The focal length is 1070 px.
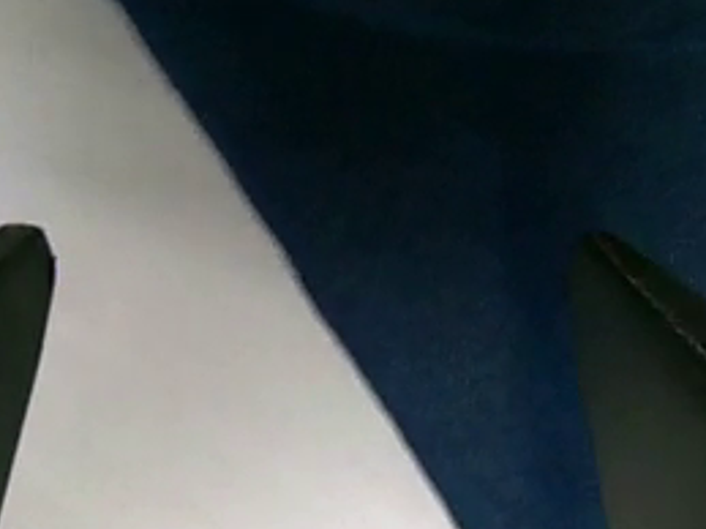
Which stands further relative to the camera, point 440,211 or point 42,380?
point 42,380

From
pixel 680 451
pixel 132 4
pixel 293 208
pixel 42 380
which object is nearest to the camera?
pixel 680 451

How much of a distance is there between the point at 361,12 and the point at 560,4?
2.9cm

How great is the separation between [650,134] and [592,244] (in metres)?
0.037

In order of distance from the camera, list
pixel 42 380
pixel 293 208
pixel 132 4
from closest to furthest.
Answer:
pixel 132 4 → pixel 293 208 → pixel 42 380

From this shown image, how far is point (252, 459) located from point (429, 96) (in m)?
0.106

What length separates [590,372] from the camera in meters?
0.139

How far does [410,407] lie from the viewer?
0.217 meters

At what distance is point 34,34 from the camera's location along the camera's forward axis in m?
0.172

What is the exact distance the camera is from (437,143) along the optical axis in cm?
17.4

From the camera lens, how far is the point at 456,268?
0.190 meters

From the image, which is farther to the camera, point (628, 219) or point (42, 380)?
point (42, 380)

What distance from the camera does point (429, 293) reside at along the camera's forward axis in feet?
0.640

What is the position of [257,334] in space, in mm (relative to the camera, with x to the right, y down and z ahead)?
(-19, 13, 214)

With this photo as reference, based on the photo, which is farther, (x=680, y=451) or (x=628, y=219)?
(x=628, y=219)

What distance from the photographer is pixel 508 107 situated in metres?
0.167

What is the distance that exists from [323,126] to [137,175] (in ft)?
0.122

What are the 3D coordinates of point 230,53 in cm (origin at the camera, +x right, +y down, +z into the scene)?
(-2.0, -3.4, 16.8)

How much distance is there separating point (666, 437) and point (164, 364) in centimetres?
13.7

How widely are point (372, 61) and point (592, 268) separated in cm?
5.2

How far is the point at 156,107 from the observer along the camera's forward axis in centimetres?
17.9

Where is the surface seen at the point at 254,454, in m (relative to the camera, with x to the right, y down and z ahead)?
(-0.021, 0.041, 0.240)

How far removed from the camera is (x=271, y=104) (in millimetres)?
174
